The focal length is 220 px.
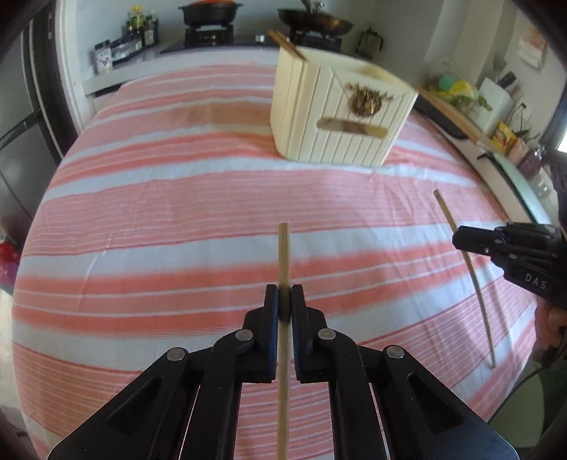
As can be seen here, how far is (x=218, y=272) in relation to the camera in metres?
0.169

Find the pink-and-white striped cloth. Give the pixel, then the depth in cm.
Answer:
(140, 212), 18.6 cm

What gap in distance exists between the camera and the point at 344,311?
0.165m

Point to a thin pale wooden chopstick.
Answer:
(283,256)

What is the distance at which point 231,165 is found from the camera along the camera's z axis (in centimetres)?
24.0

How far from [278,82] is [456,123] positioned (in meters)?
0.507

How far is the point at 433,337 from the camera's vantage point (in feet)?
0.516

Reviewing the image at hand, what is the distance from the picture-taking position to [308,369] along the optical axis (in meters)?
0.064

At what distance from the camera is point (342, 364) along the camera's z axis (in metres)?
0.060

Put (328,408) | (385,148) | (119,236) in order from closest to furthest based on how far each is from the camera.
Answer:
(328,408) → (119,236) → (385,148)

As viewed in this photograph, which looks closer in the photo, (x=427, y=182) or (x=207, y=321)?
(x=207, y=321)

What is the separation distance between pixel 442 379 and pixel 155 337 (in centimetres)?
25.1

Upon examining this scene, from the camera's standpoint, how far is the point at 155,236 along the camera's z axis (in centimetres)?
17.6

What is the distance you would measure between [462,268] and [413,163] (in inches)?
7.62

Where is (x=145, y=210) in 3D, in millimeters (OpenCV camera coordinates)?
(-138, -21, 189)

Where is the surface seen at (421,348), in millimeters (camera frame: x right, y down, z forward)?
(125, 106, 150)

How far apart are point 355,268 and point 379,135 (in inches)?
6.68

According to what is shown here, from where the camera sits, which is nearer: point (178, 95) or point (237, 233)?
point (237, 233)

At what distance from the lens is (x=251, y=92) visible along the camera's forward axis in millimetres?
372
